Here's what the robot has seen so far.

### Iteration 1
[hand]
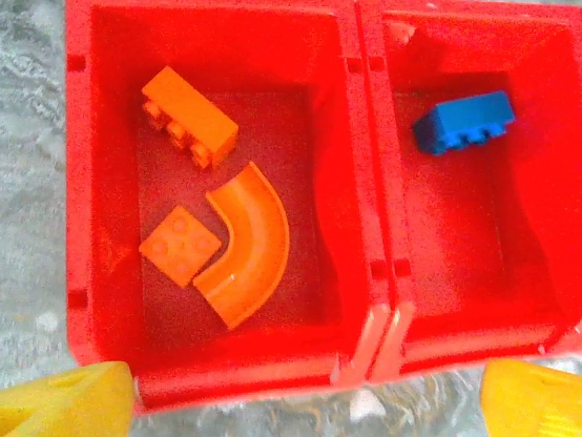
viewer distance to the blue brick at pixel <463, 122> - 23.5cm

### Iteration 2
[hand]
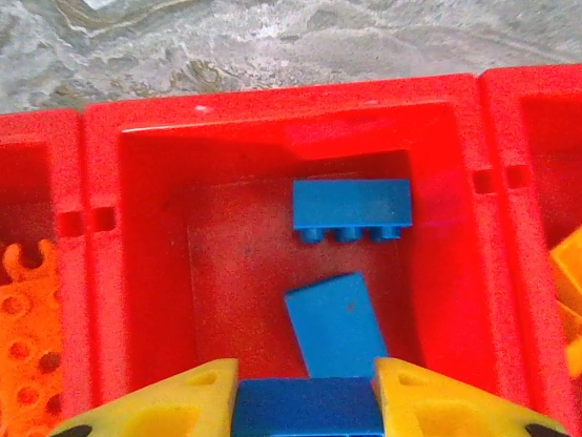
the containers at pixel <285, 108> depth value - 12.5cm
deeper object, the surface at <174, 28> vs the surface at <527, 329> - the surface at <174, 28>
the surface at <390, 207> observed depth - 16.4cm
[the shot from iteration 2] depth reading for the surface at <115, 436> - 6.3cm
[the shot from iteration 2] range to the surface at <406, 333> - 18.6cm
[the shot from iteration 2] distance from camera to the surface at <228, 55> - 20.7cm
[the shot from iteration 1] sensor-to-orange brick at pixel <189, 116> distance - 20.5cm
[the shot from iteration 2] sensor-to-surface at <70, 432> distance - 6.2cm
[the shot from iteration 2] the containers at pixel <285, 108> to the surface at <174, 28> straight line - 11.8cm
